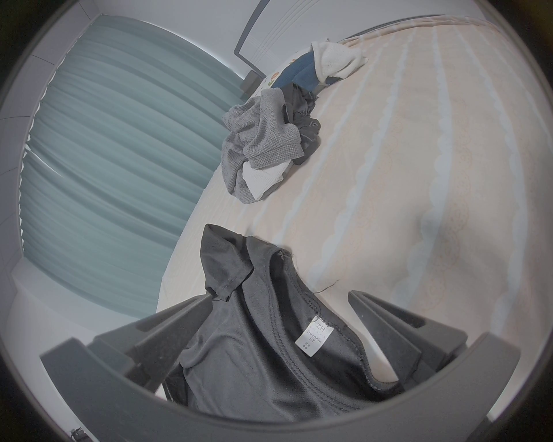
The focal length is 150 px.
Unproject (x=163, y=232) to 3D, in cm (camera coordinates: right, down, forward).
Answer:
(-114.9, 11.1, 129.9)

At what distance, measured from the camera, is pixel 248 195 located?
0.938 ft

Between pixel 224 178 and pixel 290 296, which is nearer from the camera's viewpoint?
pixel 290 296

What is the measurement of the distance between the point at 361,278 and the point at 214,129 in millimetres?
1526

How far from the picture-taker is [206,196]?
31.73 inches

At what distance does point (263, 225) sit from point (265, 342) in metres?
0.160

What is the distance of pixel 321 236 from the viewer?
5.83 inches

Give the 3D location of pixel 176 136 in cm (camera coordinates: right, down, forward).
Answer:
(-86.7, -74.2, 105.1)

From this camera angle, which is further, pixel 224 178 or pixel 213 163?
pixel 213 163

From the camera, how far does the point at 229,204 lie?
0.405 metres

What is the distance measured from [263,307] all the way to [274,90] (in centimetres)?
36.4

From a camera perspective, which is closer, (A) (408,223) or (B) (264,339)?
(A) (408,223)

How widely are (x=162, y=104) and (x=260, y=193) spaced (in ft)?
4.854

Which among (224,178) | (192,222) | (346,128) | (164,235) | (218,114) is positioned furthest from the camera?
(164,235)

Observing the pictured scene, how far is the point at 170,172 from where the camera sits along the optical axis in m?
1.145

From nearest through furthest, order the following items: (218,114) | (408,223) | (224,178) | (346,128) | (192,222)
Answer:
1. (408,223)
2. (346,128)
3. (224,178)
4. (192,222)
5. (218,114)

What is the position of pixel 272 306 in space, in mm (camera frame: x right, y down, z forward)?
(-4, 86, 137)

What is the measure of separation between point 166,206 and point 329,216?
1552mm

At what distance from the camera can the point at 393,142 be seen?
12.2cm

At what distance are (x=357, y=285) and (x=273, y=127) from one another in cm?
21.9

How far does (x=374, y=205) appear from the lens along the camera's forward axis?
4.66 inches

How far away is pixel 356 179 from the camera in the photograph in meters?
0.144

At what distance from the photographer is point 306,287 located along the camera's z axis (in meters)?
0.134
